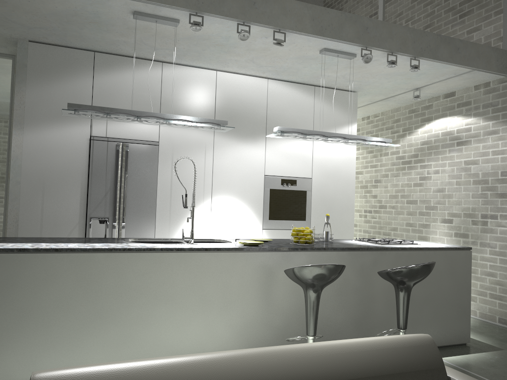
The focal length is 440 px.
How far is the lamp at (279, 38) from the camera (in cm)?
417.3
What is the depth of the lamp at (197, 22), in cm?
385.8
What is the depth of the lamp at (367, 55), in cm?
451.9
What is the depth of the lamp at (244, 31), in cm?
401.8
